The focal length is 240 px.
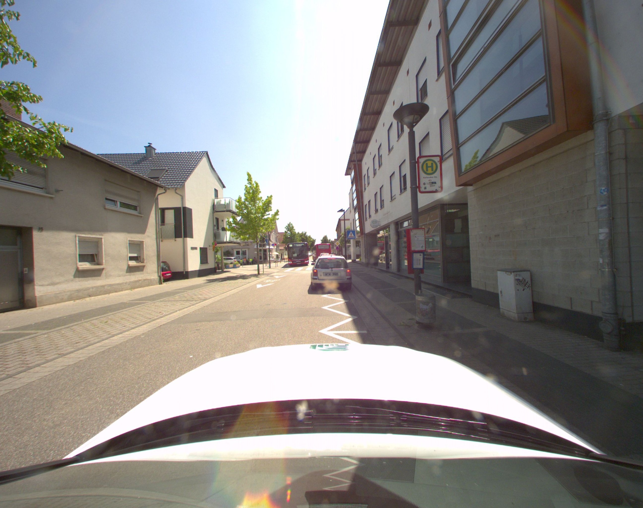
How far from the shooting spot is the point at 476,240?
6381 millimetres

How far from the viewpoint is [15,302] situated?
7.95 meters

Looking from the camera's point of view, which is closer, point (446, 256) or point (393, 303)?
point (393, 303)

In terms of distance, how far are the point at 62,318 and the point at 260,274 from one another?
43.2ft

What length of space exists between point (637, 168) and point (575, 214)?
0.83 metres

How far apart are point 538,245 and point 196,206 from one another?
70.2 feet

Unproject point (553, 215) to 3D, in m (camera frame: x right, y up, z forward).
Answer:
(3.99, 0.65, 4.23)

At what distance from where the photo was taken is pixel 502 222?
5451mm

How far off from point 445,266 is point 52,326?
1211cm

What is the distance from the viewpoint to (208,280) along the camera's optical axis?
16.8 meters

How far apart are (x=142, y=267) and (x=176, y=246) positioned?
15.7 feet

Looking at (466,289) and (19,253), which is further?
(19,253)

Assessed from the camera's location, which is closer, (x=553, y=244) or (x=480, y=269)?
(x=553, y=244)

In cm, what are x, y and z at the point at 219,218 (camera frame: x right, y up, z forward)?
(-1073, 336, 2414)

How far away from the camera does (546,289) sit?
14.5 feet

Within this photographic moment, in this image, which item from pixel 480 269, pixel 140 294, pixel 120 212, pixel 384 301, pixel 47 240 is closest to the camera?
pixel 480 269

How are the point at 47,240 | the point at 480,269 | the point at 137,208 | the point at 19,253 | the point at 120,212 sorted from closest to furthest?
the point at 480,269
the point at 19,253
the point at 47,240
the point at 120,212
the point at 137,208

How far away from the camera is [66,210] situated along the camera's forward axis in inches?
371

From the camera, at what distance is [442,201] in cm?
895

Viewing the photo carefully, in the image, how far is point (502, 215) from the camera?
5.41m

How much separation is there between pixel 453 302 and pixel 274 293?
6.23 metres

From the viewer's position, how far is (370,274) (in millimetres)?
15387

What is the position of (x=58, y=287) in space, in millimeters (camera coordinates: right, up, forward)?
(-10078, -1290, 9053)
